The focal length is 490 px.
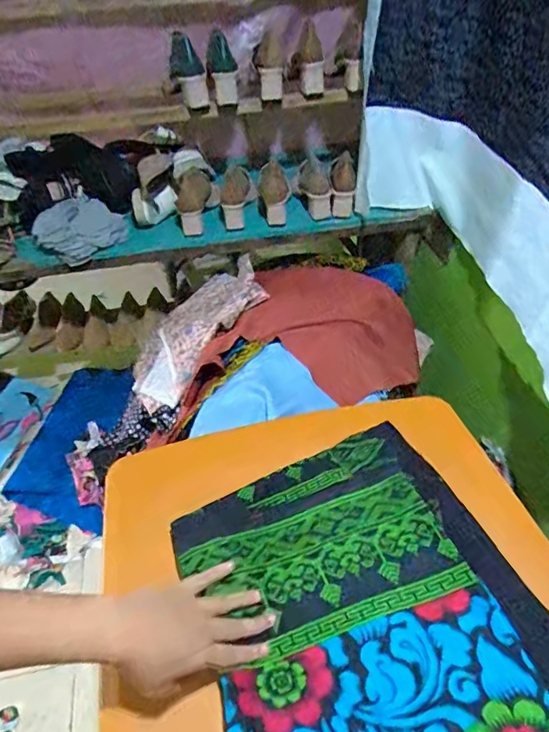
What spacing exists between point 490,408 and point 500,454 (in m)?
0.106

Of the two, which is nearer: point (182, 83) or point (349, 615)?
point (349, 615)

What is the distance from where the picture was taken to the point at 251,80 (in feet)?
3.479

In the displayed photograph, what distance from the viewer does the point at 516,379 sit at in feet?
3.407

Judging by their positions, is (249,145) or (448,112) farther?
(249,145)

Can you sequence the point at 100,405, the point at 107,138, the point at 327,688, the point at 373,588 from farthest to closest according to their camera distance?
1. the point at 100,405
2. the point at 107,138
3. the point at 373,588
4. the point at 327,688

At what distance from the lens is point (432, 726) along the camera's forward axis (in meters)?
0.411

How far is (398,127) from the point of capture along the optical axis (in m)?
1.009

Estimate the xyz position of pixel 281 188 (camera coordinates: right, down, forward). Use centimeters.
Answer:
(1.7, -41.0, 114.2)

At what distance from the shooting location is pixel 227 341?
3.236ft

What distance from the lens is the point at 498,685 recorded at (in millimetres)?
427

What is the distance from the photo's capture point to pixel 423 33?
955 mm

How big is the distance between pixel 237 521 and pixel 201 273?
5.092 feet

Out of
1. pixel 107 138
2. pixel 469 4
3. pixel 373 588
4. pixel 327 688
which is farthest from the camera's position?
pixel 107 138

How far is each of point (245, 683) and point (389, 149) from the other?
976 mm

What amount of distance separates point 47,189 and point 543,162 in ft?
3.431

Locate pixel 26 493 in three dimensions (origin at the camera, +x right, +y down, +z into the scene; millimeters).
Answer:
(-689, 353, 1371)

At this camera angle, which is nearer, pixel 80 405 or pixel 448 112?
pixel 448 112

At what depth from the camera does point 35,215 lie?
3.781 feet

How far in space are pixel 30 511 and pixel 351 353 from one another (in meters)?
0.967

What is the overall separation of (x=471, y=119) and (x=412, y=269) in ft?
1.348

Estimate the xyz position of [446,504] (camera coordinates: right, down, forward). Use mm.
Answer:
(204, 164, 586)

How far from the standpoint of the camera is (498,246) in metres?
0.991
